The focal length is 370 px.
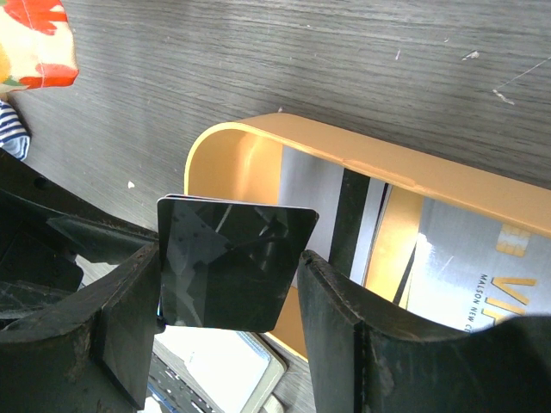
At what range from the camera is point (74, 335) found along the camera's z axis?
63 millimetres

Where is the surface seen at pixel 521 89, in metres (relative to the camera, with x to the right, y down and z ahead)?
(0.082, -0.039, 0.133)

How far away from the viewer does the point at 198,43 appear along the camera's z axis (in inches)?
8.33

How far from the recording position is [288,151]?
18.5 cm

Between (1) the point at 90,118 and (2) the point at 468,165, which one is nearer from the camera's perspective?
(2) the point at 468,165

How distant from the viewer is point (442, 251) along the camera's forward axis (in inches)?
6.11

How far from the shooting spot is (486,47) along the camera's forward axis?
0.135 metres

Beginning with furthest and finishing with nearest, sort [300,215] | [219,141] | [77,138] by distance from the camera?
[77,138] > [219,141] > [300,215]

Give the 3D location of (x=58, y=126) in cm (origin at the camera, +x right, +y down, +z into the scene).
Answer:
(-21.8, -8.1, 35.5)

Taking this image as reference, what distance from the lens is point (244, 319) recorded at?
15.2 cm

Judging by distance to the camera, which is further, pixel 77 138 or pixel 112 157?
pixel 77 138

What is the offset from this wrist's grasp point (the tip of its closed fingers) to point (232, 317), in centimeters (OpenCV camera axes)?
(0.0, 2.6, 0.3)

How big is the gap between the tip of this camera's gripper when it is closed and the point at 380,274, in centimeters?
7.4

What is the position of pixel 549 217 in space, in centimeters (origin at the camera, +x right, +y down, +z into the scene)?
(7.9, 0.3, 11.5)

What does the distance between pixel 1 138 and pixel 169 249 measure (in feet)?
1.329

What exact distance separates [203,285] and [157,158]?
15.7 centimetres

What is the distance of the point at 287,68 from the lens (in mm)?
183

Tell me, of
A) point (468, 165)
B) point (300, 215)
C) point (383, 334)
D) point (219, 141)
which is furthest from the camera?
point (219, 141)

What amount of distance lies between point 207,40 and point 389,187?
129 millimetres

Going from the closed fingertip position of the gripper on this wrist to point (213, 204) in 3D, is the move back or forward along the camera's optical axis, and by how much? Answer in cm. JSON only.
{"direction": "back", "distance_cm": 2.3}

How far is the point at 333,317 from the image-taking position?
0.094m

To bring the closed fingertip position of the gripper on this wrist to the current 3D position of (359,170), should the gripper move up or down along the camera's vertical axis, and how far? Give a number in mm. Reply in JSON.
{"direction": "up", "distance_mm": 32}

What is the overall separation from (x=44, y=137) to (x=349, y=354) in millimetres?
421

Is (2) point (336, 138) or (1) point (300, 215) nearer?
(1) point (300, 215)

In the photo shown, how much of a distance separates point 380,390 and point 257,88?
0.538 feet

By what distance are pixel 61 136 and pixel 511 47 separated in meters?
0.373

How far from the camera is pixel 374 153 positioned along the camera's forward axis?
0.144 metres
